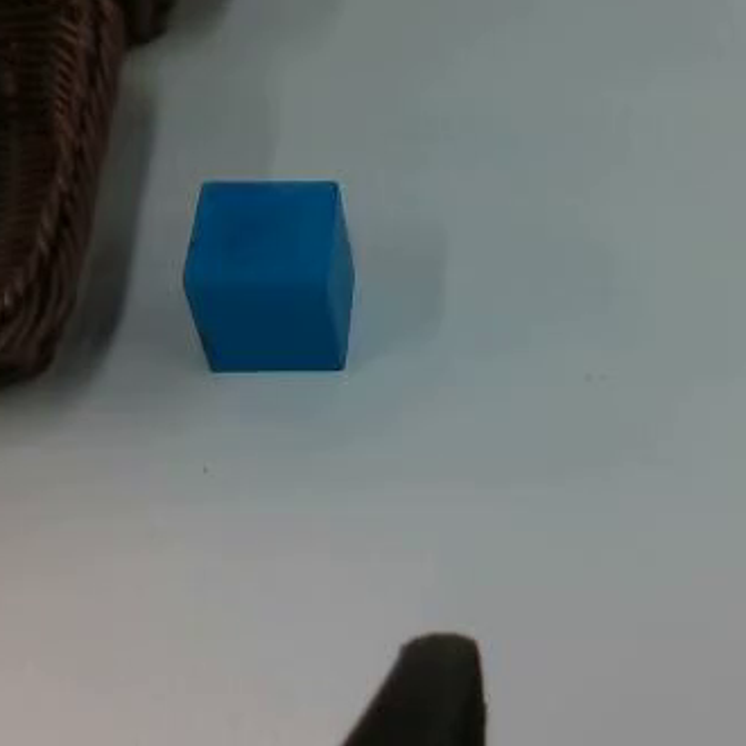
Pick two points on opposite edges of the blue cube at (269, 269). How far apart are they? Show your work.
True span: about 6.8 cm
Opposite edges: (269, 181), (269, 371)
Span in pixels = 371 - 181 = 190 px
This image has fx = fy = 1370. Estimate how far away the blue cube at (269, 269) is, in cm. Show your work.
Distance from the camera = focal length * true span / span in pixels = 1370 * 6.8 / 190 = 49.0 cm
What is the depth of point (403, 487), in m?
0.468
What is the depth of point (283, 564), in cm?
44.9
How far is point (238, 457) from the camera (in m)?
0.477
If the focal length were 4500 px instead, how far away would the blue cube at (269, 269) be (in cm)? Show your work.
Distance from the camera = focal length * true span / span in pixels = 4500 * 6.8 / 190 = 161.1 cm
